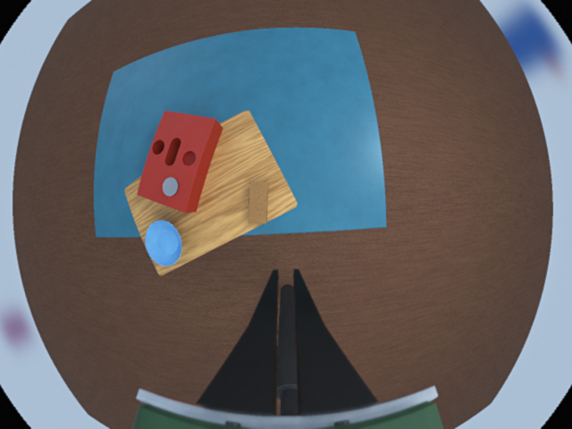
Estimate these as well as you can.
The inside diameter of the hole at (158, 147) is 3.4 cm.
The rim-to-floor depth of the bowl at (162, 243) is 2.1 cm.
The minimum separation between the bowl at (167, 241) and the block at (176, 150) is 3.7 cm.
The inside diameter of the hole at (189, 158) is 3.1 cm.
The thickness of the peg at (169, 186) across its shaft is 3.8 cm.
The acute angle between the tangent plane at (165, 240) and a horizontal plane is 0°.
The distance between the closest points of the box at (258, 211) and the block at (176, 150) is 10.2 cm.
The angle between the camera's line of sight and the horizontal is 88°.
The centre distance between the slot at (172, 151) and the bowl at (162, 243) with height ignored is 20.3 cm.
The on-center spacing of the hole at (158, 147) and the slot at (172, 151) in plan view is 4.3 cm.
